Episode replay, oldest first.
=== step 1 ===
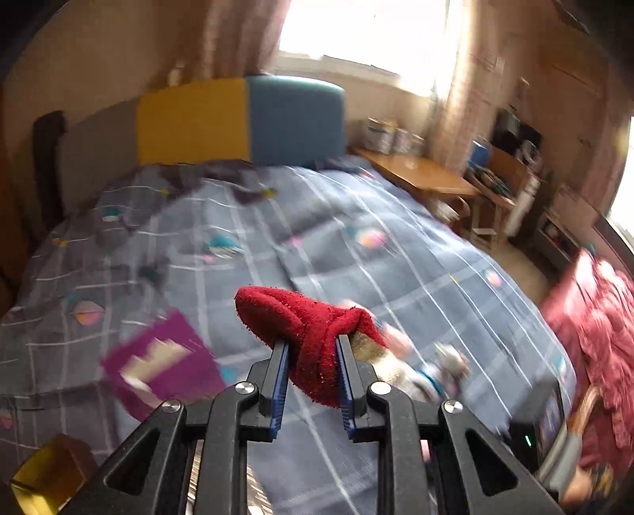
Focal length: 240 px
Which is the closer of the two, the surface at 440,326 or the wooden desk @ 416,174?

surface at 440,326

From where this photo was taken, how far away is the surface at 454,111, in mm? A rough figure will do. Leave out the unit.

973

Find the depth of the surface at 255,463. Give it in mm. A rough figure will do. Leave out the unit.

220

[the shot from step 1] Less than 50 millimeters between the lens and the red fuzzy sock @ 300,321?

nope

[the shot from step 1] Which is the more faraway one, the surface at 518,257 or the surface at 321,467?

surface at 518,257

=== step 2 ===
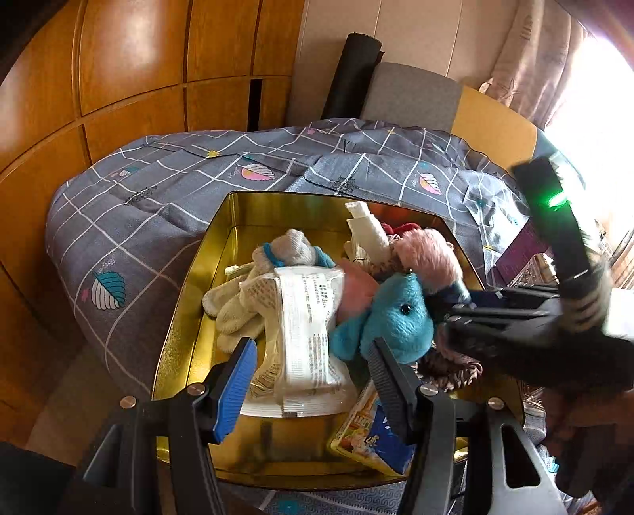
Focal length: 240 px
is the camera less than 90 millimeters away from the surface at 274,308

nope

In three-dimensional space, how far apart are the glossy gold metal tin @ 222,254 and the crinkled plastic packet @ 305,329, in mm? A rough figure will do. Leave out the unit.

154

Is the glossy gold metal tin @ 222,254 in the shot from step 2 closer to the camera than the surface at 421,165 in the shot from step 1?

yep

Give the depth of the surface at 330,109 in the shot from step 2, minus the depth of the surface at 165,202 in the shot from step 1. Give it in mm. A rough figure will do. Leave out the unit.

340

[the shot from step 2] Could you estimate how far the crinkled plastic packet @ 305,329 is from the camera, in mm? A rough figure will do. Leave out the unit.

158

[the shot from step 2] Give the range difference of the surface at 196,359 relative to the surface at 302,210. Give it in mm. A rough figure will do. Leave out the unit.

-107

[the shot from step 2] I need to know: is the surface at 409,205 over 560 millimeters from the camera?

nope

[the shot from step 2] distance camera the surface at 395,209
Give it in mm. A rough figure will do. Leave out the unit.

285

